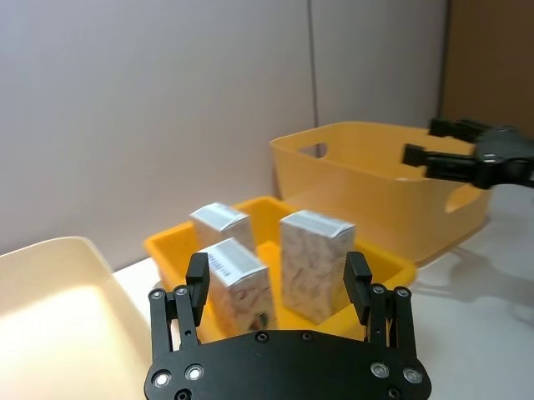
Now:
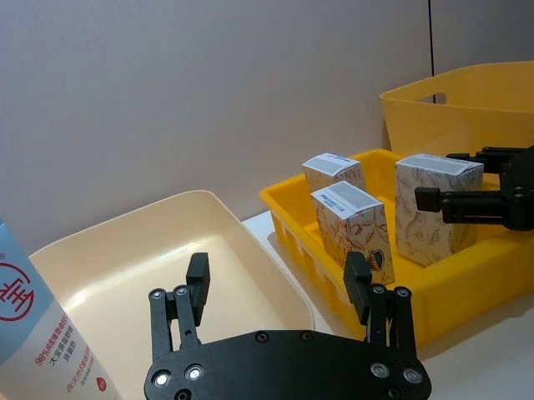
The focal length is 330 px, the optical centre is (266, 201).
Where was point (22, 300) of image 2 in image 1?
out of view
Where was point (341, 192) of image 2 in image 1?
[228, 253]
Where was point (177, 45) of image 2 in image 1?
[50, 73]
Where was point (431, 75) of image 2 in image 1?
[315, 125]
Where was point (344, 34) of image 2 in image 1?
[237, 82]
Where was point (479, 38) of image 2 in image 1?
[352, 99]
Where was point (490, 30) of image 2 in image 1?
[360, 93]
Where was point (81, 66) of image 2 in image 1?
out of view
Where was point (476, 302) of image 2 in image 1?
hidden
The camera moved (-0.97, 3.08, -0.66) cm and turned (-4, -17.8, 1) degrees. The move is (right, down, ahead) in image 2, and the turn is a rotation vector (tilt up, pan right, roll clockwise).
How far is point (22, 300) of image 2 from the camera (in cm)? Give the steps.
Same point in image 1: out of view, so can't triangulate
Depth by eye ≈ 20.2 cm
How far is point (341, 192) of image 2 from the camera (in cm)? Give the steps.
Same point in image 1: (228, 253)
Lens distortion: small
With the camera's turn undone = (228, 253) rotated by (4, 17.8, -1) degrees = (332, 230)
Shift in y = 230 - 192 = 38 px
Pixels from centre = 230 - 201 = 29 px
Depth = (focal length × move down - pixels from centre × move ahead) / shift = (330 × 3.08 - 29 × (-0.66)) / 38 = (1016.4 - (-19.14)) / 38 = 1035.54 / 38 = 27.3 cm
